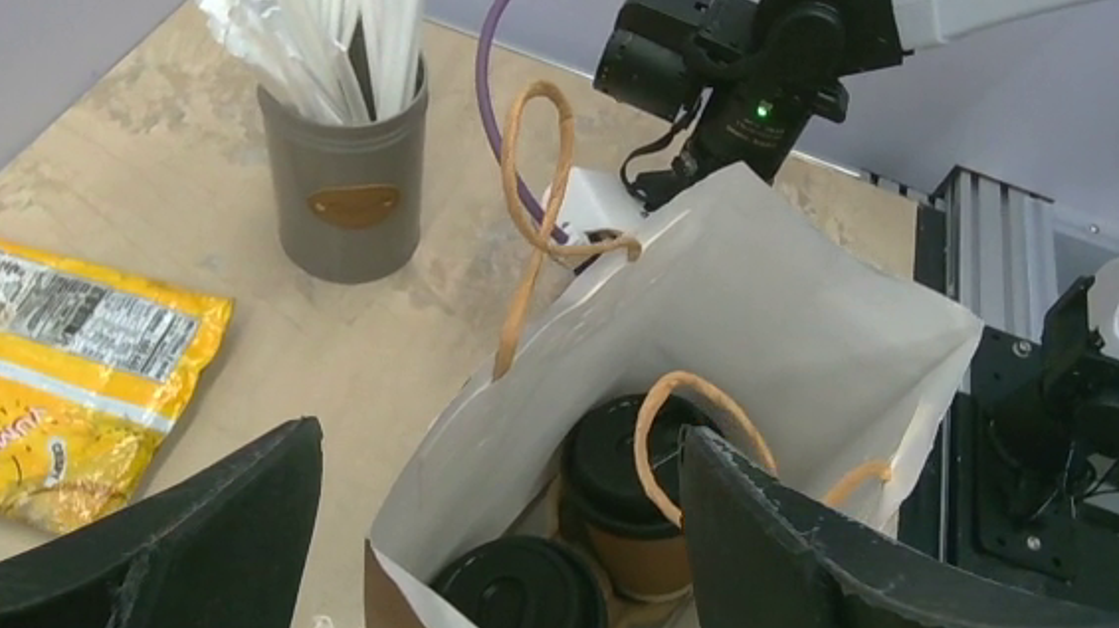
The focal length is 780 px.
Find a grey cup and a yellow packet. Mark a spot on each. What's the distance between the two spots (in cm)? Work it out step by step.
Grey cup: at (343, 179), depth: about 47.7 cm
Yellow packet: at (44, 369), depth: about 46.4 cm
Offset in the image plane: about 21.4 cm
Depth offset = 47.7 - 46.4 = 1.3 cm
Distance = sqrt(offset in the image plane^2 + depth offset^2) = sqrt(21.4^2 + 1.3^2) = 21.4 cm
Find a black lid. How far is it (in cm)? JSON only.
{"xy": [529, 591], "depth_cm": 35.0}
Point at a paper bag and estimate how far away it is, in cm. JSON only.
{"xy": [840, 357], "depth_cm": 32.7}
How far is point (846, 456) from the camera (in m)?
0.337
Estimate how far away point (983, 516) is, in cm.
53.3
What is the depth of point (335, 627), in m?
0.439
